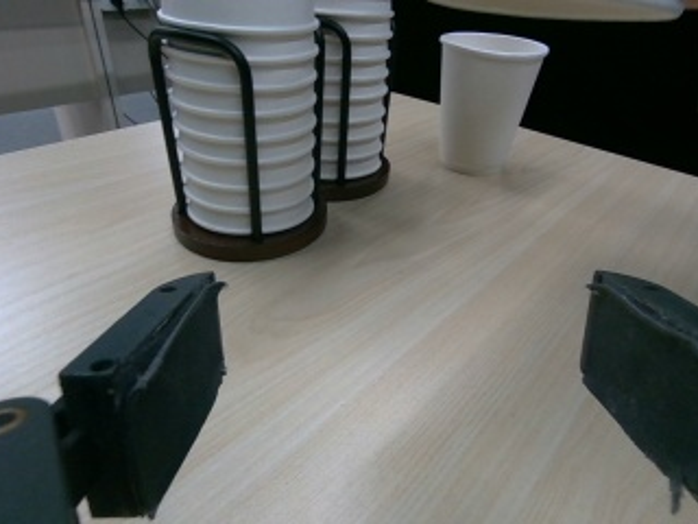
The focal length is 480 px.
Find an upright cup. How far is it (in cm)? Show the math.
Pixel: (487, 99)
Edge pixels: (495, 33), (495, 173)
Size in the image = 173 - 33 = 140 px
Physical size: about 11.8 cm
Depth = focal length * physical size / size in the image = 480 * 11.8 / 140 = 40.5 cm
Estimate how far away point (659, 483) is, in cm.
19.0
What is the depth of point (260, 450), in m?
0.191
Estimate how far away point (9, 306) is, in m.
0.251
